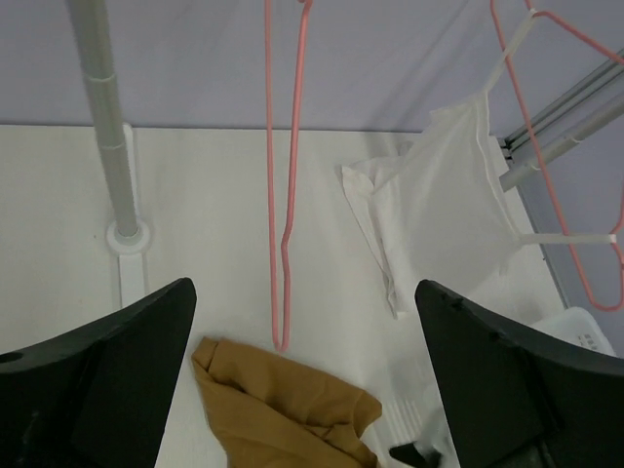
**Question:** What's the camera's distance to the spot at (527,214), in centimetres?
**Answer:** 84.9 cm

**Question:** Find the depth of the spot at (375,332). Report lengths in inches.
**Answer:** 24.2 in

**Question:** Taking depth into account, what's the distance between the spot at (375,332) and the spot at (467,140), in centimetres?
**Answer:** 32.2 cm

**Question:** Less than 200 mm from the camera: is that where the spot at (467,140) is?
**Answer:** no

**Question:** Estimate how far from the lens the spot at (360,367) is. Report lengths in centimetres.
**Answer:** 58.7 cm

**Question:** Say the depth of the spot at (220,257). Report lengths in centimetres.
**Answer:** 58.0 cm

